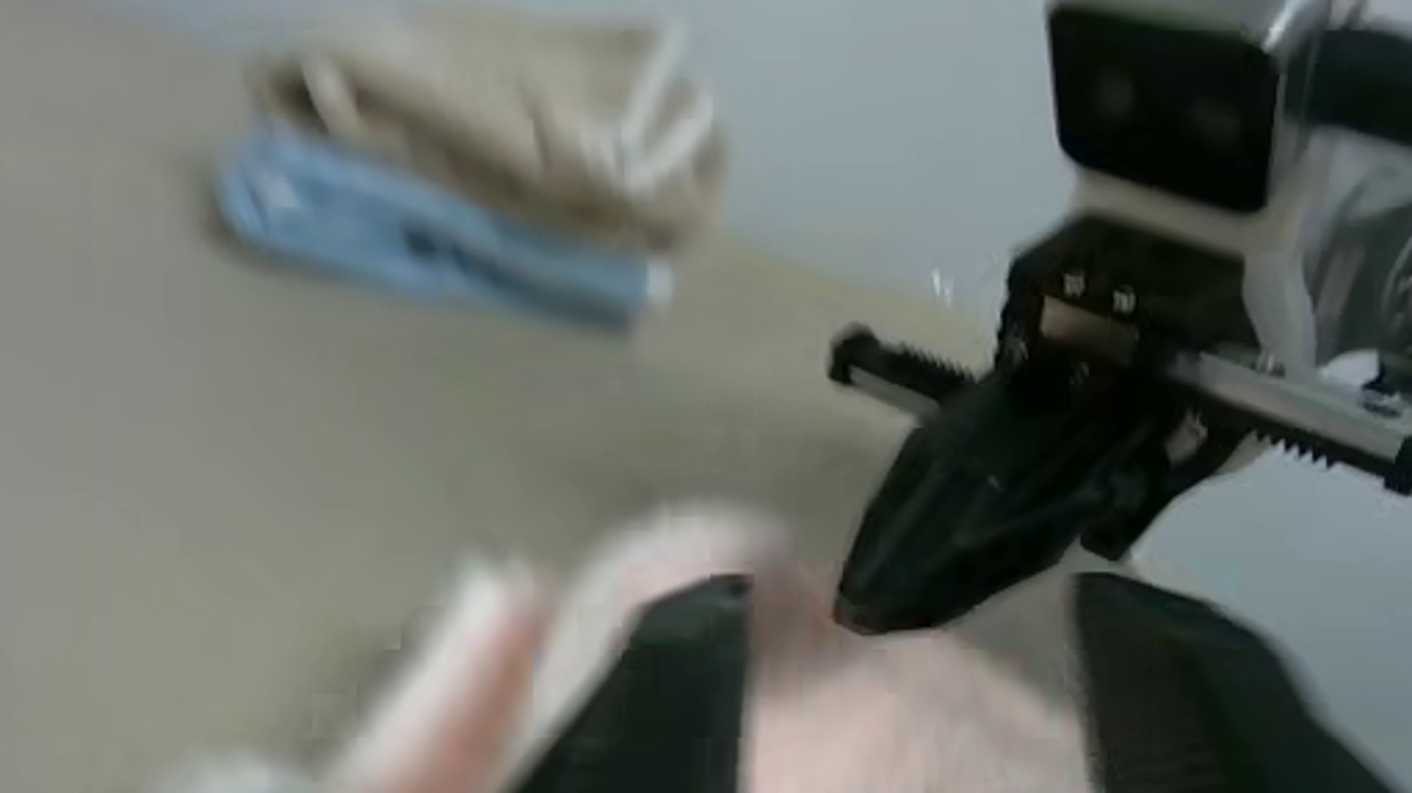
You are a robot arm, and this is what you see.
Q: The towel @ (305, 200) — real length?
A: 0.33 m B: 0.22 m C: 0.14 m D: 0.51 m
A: C
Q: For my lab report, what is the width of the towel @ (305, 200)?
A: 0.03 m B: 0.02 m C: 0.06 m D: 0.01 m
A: A
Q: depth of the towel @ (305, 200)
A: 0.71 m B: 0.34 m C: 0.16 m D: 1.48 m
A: B
